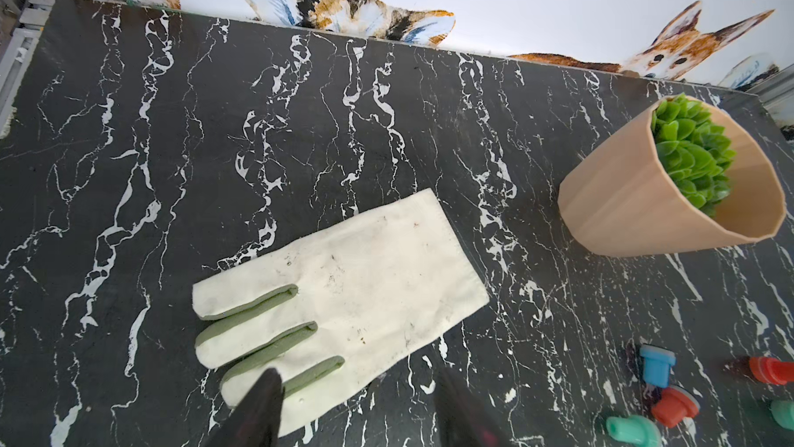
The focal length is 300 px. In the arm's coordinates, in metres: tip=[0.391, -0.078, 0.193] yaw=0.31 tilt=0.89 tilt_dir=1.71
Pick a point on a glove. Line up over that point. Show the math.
Glove: at (350, 288)
Spot straight below the gripper: (320, 364)
Error right in the picture ≈ 0.024 m
Error up in the picture ≈ 0.059 m
Picture right, in the arm's axes = (cos(yaw), sin(yaw)) = (cos(0.31), sin(0.31)) = (0.952, 0.305)
Picture up, in the arm's axes = (-sin(yaw), cos(yaw)) = (-0.305, 0.952)
Move = error right * picture right + error up * picture up = 0.024 * (0.952, 0.305) + 0.059 * (-0.305, 0.952) = (0.005, 0.063) m
Goal = tip + move = (0.391, -0.078) + (0.005, 0.063) = (0.396, -0.015) m
Distance to move = sqrt(0.005^2 + 0.063^2) = 0.063 m
Lined up already (within 0.02 m)? 0.063 >= 0.02, so no
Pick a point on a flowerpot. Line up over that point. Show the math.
Flowerpot: at (625, 206)
Spot straight below the gripper: (320, 364)
Error right in the picture ≈ 0.272 m
Error up in the picture ≈ 0.126 m
Picture right, in the arm's axes = (cos(yaw), sin(yaw)) = (cos(0.31), sin(0.31)) = (0.952, 0.305)
Picture up, in the arm's axes = (-sin(yaw), cos(yaw)) = (-0.305, 0.952)
Move = error right * picture right + error up * picture up = 0.272 * (0.952, 0.305) + 0.126 * (-0.305, 0.952) = (0.221, 0.203) m
Goal = tip + move = (0.391, -0.078) + (0.221, 0.203) = (0.612, 0.125) m
Distance to move = sqrt(0.221^2 + 0.203^2) = 0.300 m
Lined up already (within 0.02 m)? 0.300 >= 0.02, so no
